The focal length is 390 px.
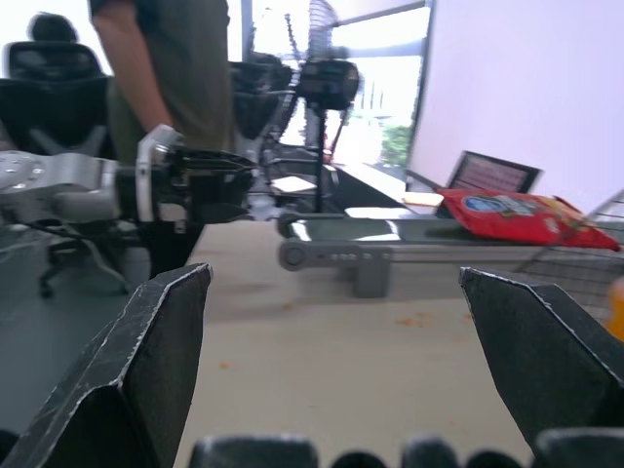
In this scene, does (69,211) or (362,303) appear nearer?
(69,211)

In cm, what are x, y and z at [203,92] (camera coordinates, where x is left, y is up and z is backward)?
(25.0, 34.3, -93.3)

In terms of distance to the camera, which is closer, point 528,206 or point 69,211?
point 69,211

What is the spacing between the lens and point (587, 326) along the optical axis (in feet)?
0.219

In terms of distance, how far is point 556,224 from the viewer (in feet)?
1.700

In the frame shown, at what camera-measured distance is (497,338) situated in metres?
0.087

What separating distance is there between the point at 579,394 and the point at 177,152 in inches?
14.08

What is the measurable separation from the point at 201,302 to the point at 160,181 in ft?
0.948

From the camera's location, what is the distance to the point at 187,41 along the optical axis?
0.885m

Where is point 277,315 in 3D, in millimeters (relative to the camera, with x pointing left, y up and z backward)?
(32, -92, -432)

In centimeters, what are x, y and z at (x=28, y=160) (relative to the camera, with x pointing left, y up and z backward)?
(24.9, 6.6, -34.2)

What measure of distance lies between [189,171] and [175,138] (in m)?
0.036

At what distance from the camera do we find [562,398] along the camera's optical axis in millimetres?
67

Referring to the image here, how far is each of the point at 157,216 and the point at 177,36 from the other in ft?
2.273

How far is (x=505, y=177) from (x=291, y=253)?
83.9 cm

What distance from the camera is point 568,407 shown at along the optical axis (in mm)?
65

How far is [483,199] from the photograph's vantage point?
55.0 cm

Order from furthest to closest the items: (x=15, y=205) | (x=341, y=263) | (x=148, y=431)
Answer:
(x=341, y=263)
(x=15, y=205)
(x=148, y=431)

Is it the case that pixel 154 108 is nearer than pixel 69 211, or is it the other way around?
pixel 69 211

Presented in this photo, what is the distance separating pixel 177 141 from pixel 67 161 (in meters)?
0.097

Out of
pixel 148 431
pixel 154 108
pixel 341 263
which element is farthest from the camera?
pixel 154 108

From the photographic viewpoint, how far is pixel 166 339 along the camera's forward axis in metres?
0.070

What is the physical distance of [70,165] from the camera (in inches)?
13.37
